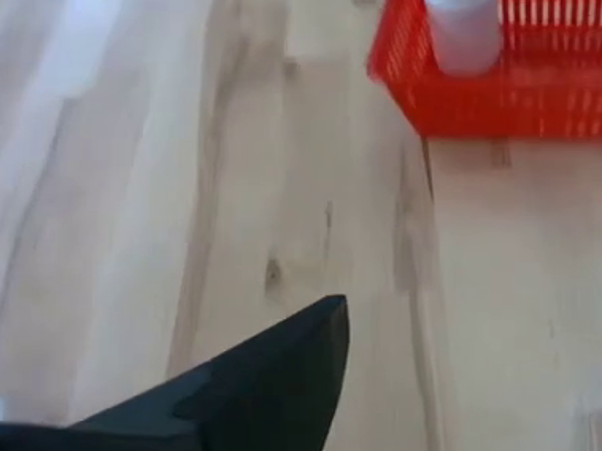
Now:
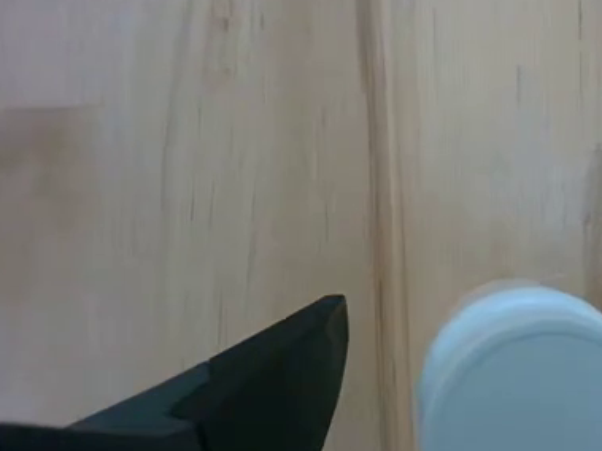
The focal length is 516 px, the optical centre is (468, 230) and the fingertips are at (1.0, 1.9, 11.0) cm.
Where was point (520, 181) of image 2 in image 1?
[524, 443]
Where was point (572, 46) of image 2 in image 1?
[548, 342]
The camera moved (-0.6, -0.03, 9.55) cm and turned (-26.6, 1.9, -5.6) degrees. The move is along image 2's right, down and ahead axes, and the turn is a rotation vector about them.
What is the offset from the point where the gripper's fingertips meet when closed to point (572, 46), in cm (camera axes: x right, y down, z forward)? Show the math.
Match in image 1: (548, 342)
Lens distortion: small
With the camera's turn undone = (548, 342) rotated by (26.6, -1.9, 5.6) degrees = (531, 105)
Shift in y = 105 − 46 = 59 px
Pixels from centre = 105 − 230 = -125 px
Depth = (focal length × move down − pixels from centre × move ahead) / shift = (516 × (-0.03) − (-125) × 9.55) / 59 = (-15.48 − (-1193.75)) / 59 = 1178.27 / 59 = 20.0 cm
Right of the camera = (x − centre x) × depth / focal length = (572 − 468) × 20.0 / 516 = 4.0 cm
Down from the camera = (y − centre y) × depth / focal length = (46 − 230) × 20.0 / 516 = -7.1 cm
Offset = (right, down, depth) − fingertips = (4.0, -7.1, 20.0) − (1.0, 1.9, 11.0) = (3.0, -9.0, 9.0) cm
Between the fingers? no
